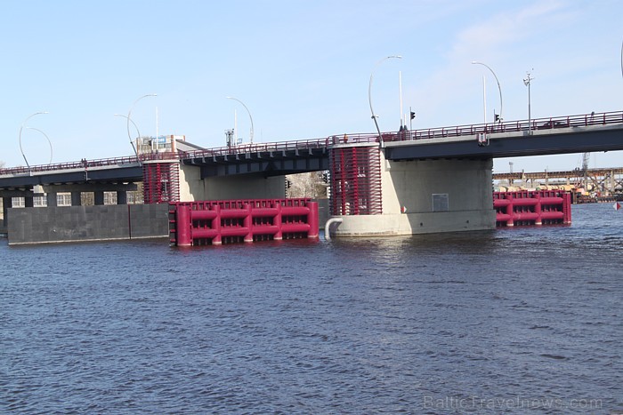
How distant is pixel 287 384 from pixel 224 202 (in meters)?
57.3

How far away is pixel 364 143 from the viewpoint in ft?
258

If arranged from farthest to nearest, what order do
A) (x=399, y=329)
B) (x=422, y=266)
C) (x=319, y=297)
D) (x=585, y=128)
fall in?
(x=585, y=128) → (x=422, y=266) → (x=319, y=297) → (x=399, y=329)

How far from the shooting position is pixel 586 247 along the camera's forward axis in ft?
209

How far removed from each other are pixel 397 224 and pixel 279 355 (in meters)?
54.0

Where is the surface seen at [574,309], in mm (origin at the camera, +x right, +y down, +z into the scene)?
(11300, 4398, 33438)

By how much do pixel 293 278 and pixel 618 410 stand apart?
1152 inches

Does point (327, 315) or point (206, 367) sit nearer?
point (206, 367)

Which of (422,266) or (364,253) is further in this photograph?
(364,253)

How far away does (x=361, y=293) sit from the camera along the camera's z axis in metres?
40.8

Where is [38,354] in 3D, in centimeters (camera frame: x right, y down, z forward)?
(-1003, 540, 2861)

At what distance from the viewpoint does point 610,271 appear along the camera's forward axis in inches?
1809

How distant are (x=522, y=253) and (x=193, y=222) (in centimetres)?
3371

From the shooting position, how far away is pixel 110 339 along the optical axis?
3084cm

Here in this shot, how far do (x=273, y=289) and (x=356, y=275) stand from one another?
6913 millimetres

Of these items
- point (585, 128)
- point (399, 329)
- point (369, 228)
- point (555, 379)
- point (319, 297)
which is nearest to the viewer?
point (555, 379)

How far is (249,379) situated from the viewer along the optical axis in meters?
24.1

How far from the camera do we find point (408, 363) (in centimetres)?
2542

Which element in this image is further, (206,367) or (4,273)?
(4,273)

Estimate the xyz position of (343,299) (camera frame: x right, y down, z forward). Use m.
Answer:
(1.58, 4.62, 38.81)

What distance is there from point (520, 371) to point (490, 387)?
2.04 metres

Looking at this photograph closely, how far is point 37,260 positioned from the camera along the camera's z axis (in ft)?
221

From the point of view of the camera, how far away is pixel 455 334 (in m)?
29.4
